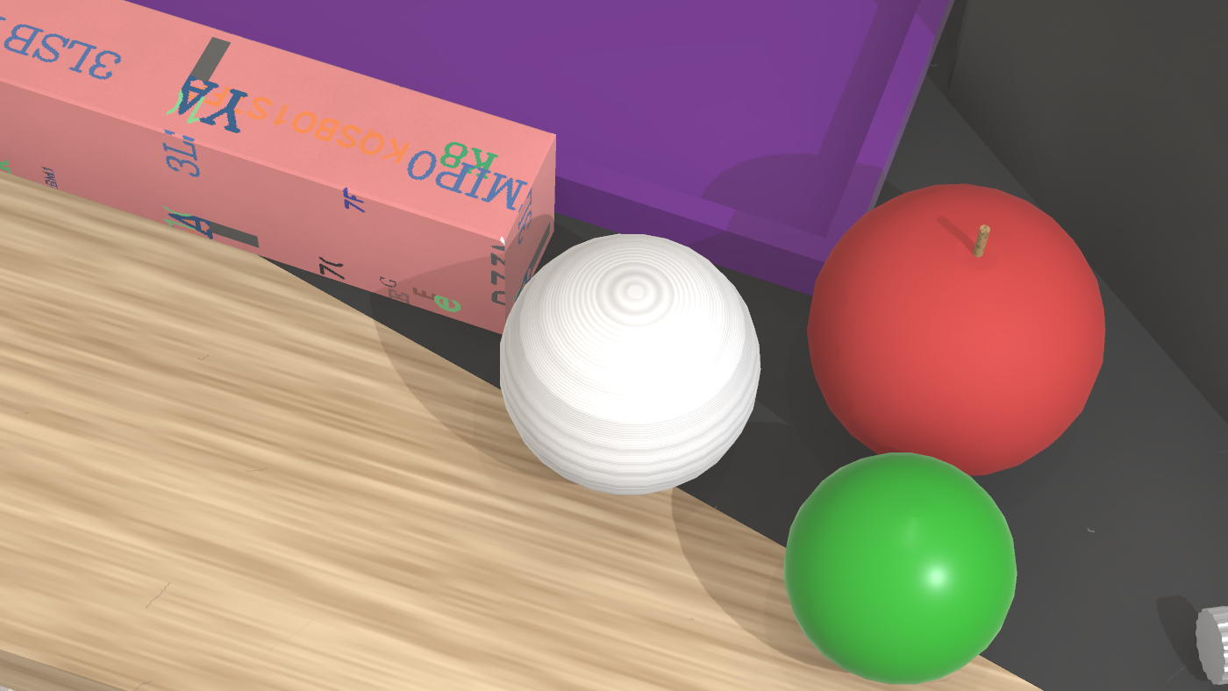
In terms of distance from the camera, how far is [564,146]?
66.8cm

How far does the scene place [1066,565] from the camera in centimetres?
60.4

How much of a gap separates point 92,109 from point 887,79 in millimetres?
231

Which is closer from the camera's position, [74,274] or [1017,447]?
[1017,447]

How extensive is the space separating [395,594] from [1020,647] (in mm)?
160

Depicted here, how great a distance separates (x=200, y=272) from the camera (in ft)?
2.113

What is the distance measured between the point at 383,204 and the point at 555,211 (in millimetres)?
70

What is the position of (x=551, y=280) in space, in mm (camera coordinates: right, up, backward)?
(-16, 16, -576)

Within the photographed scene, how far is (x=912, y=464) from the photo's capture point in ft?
1.833

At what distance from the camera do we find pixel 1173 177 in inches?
23.62

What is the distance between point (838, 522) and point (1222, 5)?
15.2cm

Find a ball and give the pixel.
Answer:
(629, 364)

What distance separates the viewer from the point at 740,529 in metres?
0.607

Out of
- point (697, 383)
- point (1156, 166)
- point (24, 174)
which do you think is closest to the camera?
point (697, 383)

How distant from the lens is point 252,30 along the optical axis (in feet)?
2.255

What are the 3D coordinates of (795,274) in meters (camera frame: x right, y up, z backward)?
(0.050, 0.020, -0.642)

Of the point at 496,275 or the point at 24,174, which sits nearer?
the point at 496,275

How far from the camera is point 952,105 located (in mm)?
685
